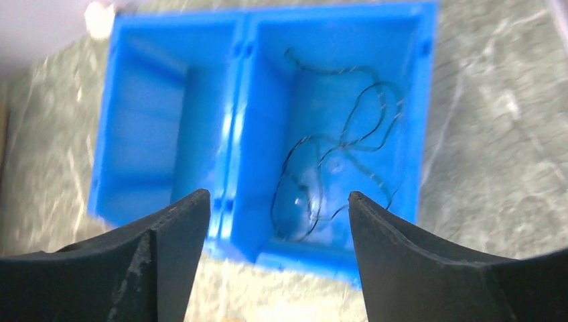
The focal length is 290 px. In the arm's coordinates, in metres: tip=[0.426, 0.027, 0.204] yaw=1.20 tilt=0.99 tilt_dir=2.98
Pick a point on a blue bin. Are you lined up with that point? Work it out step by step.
Blue bin: pixel (265, 110)
Spot straight below the gripper: (336, 190)
Offset right in the picture ≈ -0.058 m
Offset up in the picture ≈ 0.079 m
Picture right, in the arm's axes = (cos(yaw), sin(yaw)) = (cos(1.20), sin(1.20)) = (0.362, 0.932)
Picture up, in the arm's axes = (-sin(yaw), cos(yaw)) = (-0.932, 0.362)
Move = offset right × picture right + offset up × picture up = -0.058 × (0.362, 0.932) + 0.079 × (-0.932, 0.362) = (-0.095, -0.025) m
Target = tip + move = (0.426, 0.027) + (-0.095, -0.025) = (0.331, 0.002) m
Distance to move = √((-0.095)² + (-0.025)²) = 0.098 m
Lined up (within 0.02 m)? 0.098 ≥ 0.02, so no
